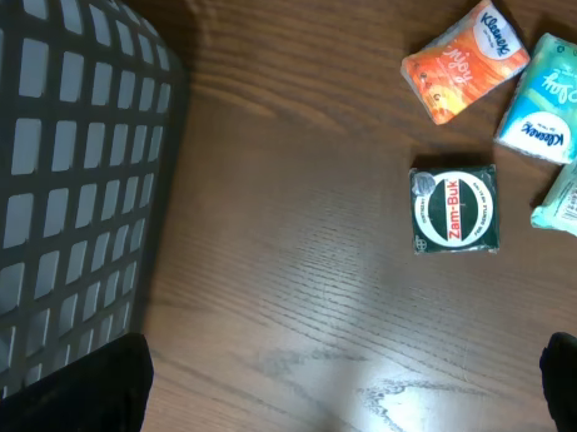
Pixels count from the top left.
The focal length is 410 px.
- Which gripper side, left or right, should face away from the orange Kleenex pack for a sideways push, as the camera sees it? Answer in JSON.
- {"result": "left"}
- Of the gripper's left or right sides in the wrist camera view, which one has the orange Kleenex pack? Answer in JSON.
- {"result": "right"}
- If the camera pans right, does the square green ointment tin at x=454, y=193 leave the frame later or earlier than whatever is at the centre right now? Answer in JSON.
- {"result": "later"}
